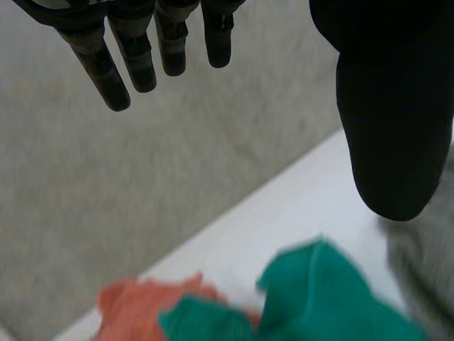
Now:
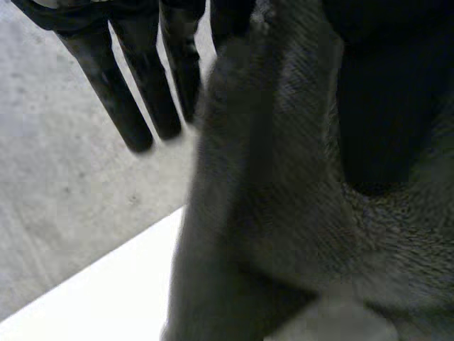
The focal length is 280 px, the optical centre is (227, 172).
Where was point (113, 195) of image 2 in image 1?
[285, 121]
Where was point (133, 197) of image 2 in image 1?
[300, 122]
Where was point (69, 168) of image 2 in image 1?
[255, 101]
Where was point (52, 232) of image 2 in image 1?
[249, 151]
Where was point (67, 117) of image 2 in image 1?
[249, 59]
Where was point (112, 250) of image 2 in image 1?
[288, 165]
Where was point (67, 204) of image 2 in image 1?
[256, 130]
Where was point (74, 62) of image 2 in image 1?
[249, 8]
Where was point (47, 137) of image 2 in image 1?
[238, 77]
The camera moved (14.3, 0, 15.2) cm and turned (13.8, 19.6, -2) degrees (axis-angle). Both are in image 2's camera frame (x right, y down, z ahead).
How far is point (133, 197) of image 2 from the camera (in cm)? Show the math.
Same point in image 1: (300, 122)
Lens distortion: small
Without the rotation = (300, 122) rotated by (-13.8, -19.6, 2) degrees = (202, 192)
Disparity in x = 202 - 133 = 69 px
Pixels from centre = 202 - 227 = -25 px
Depth = (focal length * move right - pixels from centre * move ahead) / disparity = (280 * 14.3 - (-25) * 15.2) / 69 = (4004 - (-380)) / 69 = 4384 / 69 = 63.5 cm
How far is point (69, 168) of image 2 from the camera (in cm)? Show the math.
Same point in image 1: (255, 101)
Lens distortion: small
Without the rotation = (255, 101) rotated by (-13.8, -19.6, 2) degrees = (159, 169)
Disparity in x = 159 - 69 = 90 px
Pixels from centre = 159 - 227 = -68 px
Depth = (focal length * move right - pixels from centre * move ahead) / disparity = (280 * 14.3 - (-68) * 15.2) / 90 = (4004 - (-1033.6)) / 90 = 5037.6 / 90 = 56.0 cm
